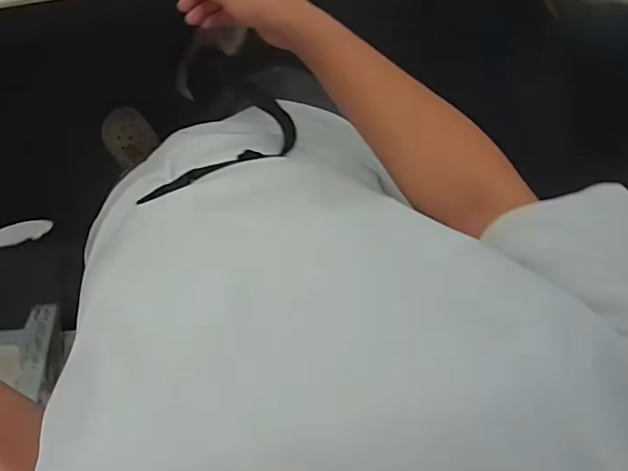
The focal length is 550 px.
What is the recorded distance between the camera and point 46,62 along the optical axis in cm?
206.4

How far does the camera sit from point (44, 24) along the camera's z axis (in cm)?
202.8

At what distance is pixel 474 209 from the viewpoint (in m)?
0.39

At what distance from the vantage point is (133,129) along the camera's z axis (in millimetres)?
1174

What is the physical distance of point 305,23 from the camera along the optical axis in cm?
43.6
